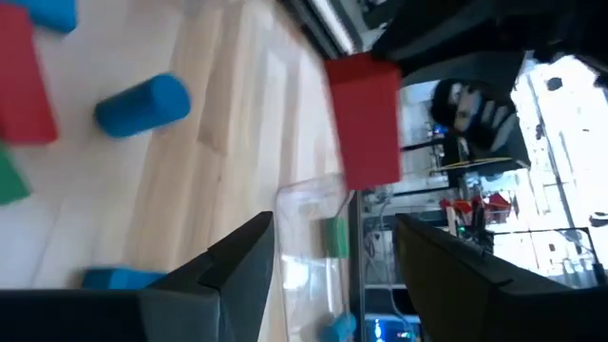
**Question:** What is the vector from the point where the gripper's fingertips close together to the blue cylinder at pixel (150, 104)? Camera axes: x forward, y left, z up. Unit: m.
**Answer:** (0.074, 0.108, 0.059)

